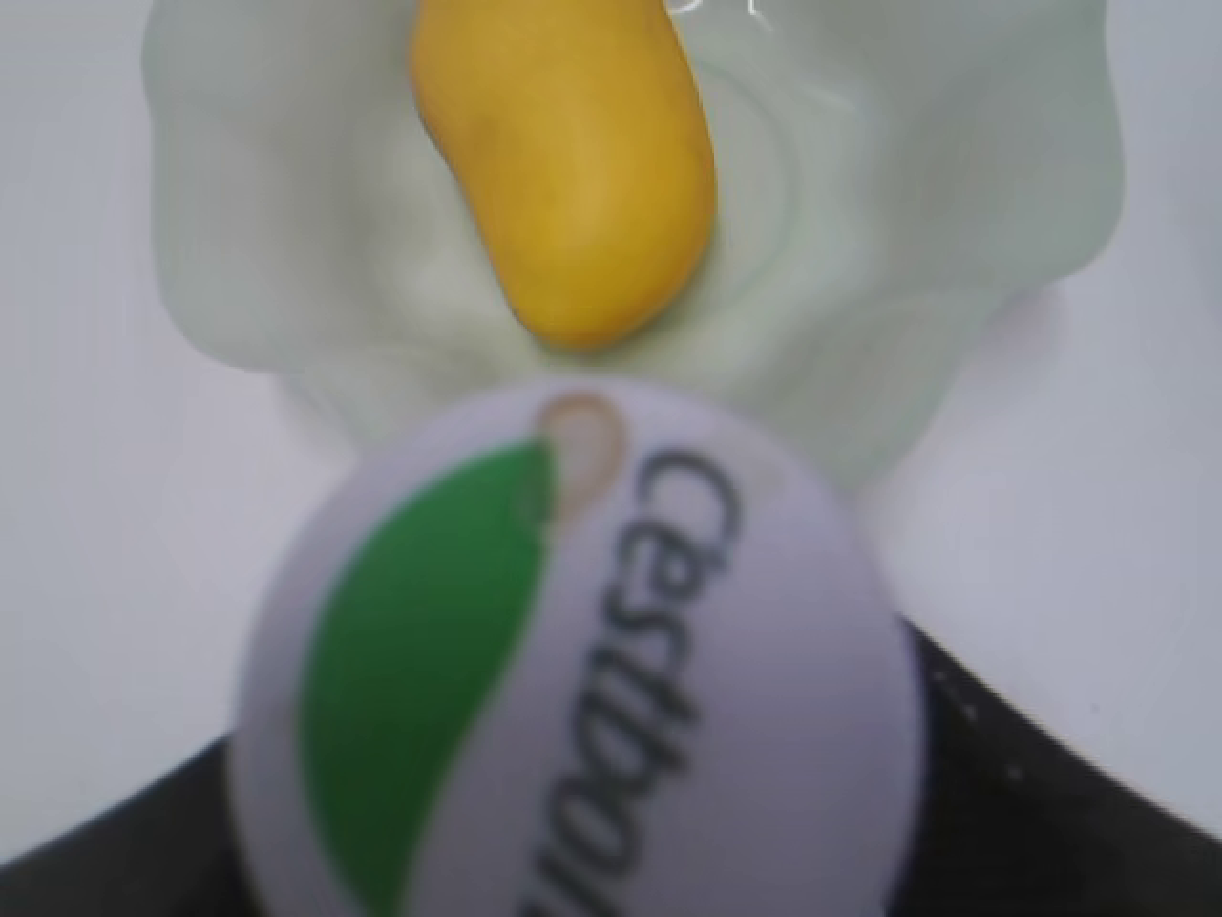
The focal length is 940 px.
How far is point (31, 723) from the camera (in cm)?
20.3
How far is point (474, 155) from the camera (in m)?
0.200
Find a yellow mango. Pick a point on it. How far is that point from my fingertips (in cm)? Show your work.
Where the fingertips would meet: pixel (628, 672), depth ~ 12.0 cm
Yellow mango: pixel (562, 113), depth ~ 18.8 cm
Forward = object depth - fingertip depth = 18.8 - 12.0 = 6.8 cm
Right of the fingertips ~ -1.2 cm
Down from the fingertips ~ -9.4 cm
Total distance = sqrt(forward**2 + right**2 + down**2) = sqrt(6.8**2 + (-1.2)**2 + (-9.4)**2) = 11.7 cm
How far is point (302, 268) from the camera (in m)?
0.205
